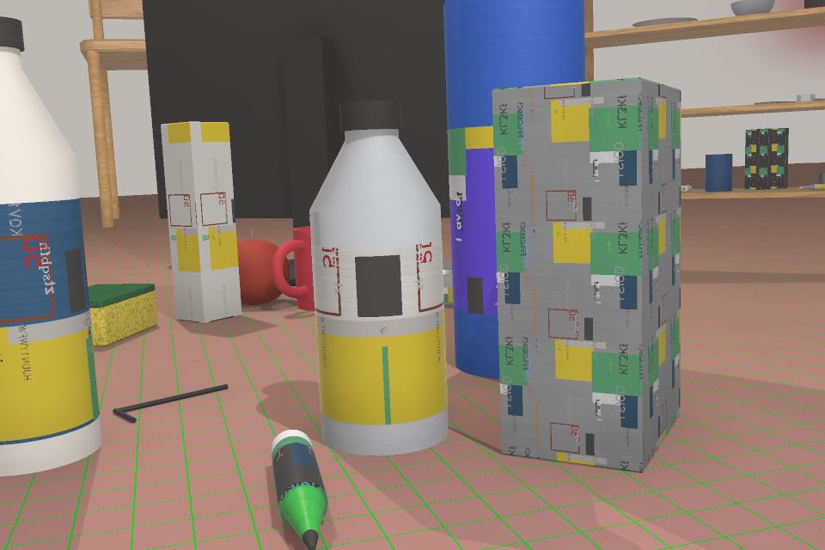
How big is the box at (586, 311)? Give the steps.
Actual size: about 16.5 cm
Edge pixels: (586, 82), (586, 465)
Size in the image = 465 - 82 = 383 px
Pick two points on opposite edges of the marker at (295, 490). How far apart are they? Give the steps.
Actual size: about 1.8 cm
Edge pixels: (277, 493), (323, 486)
Size in the image = sqrt((323 - 277)^2 + (493 - 486)^2) = 47 px
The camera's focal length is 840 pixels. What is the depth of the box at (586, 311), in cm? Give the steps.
Depth = focal length * actual size / size in the image = 840 * 16.5 / 383 = 36.2 cm
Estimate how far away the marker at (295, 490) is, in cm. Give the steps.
Depth = focal length * actual size / size in the image = 840 * 1.8 / 47 = 32.2 cm
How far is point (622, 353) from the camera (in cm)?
35.9
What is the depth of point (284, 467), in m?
0.339
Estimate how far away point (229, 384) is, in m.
0.538
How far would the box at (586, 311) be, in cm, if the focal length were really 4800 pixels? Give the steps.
Depth = focal length * actual size / size in the image = 4800 * 16.5 / 383 = 206.8 cm
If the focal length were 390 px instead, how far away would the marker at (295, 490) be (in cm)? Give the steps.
Depth = focal length * actual size / size in the image = 390 * 1.8 / 47 = 14.9 cm
